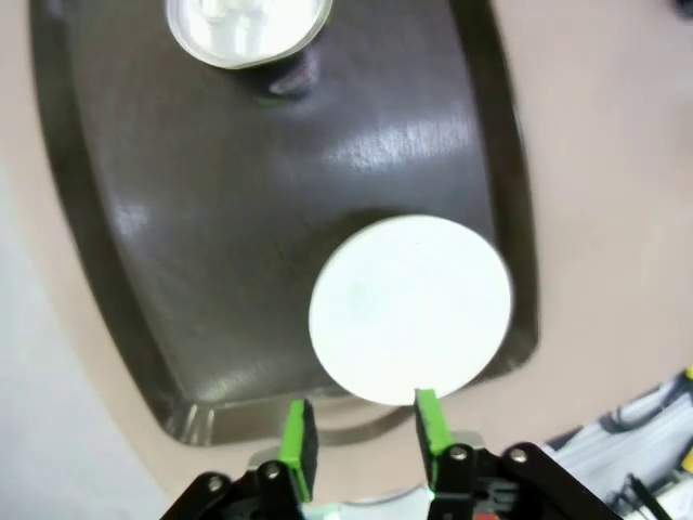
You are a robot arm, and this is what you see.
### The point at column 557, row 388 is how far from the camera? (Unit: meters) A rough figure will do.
0.35 m

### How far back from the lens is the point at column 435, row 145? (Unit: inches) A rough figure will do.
10 in

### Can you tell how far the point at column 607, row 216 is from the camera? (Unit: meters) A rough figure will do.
0.29 m

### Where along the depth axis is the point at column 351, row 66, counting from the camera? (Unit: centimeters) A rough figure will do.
22 cm

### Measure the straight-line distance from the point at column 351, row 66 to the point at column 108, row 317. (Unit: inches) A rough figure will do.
9 in

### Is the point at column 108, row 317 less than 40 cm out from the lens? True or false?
true

